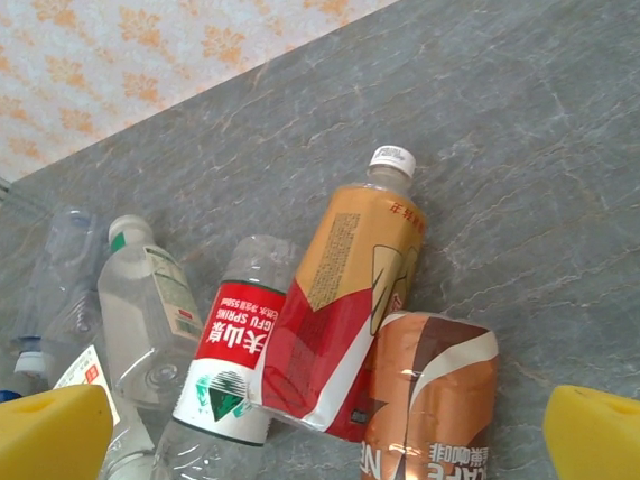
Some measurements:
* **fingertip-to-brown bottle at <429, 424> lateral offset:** Right: 4.5 cm
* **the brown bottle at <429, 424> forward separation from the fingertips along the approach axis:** 6.7 cm
